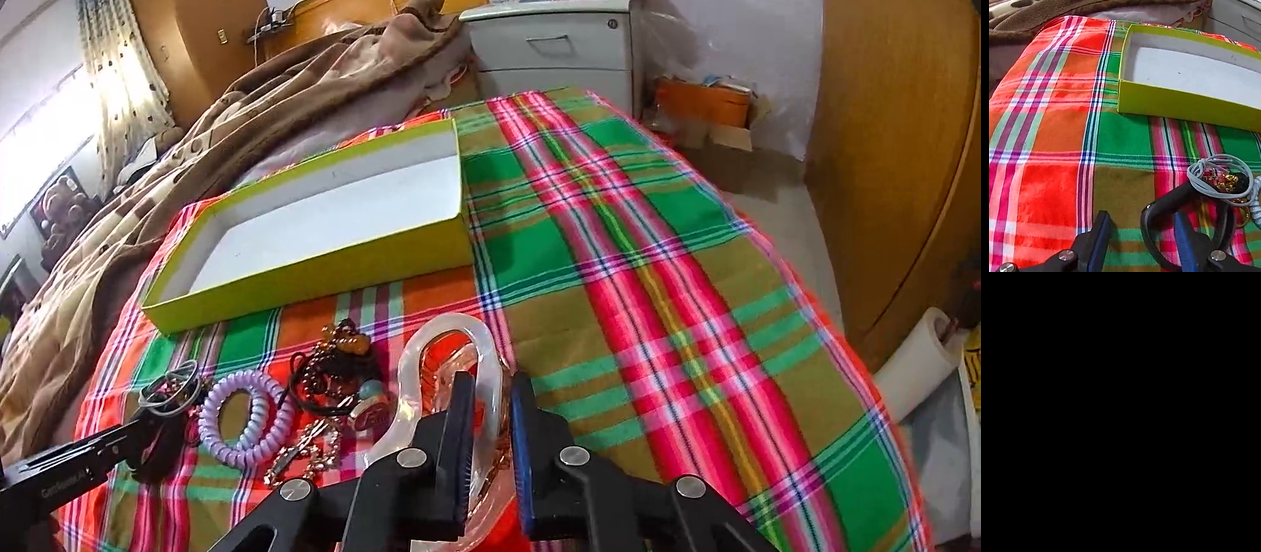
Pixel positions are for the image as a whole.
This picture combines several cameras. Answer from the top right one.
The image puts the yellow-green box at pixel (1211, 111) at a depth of 16.7 cm.
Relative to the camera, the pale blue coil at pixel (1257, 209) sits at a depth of 12.0 cm.
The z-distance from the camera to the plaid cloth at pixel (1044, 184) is 13.0 cm.
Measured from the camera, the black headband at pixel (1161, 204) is 11.5 cm away.
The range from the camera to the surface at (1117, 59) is 24.2 cm.
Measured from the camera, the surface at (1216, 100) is 15.7 cm away.
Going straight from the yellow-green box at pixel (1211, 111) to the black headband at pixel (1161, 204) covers 9.8 cm.
